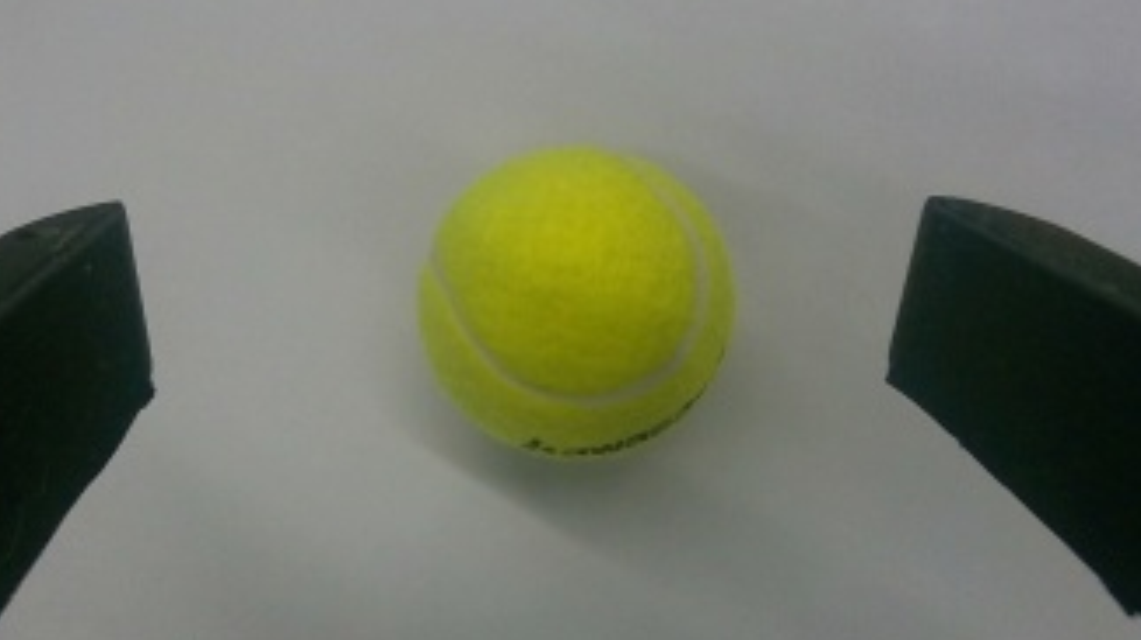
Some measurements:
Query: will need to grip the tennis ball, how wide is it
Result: 2.4 inches
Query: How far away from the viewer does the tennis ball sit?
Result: 5.3 inches
